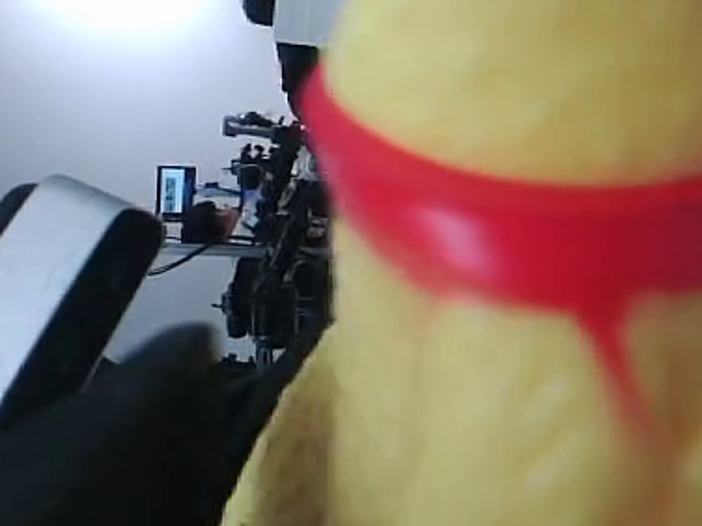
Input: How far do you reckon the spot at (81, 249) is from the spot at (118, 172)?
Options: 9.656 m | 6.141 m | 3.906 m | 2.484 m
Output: 3.906 m
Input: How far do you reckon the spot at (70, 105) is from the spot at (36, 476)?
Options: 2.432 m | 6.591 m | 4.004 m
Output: 4.004 m
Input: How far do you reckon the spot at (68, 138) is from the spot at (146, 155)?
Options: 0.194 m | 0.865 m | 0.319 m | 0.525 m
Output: 0.319 m
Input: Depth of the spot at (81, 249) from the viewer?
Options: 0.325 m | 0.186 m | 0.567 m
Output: 0.186 m
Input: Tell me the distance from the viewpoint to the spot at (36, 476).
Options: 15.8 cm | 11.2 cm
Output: 11.2 cm
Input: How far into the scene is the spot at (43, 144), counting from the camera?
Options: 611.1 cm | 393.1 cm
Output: 393.1 cm
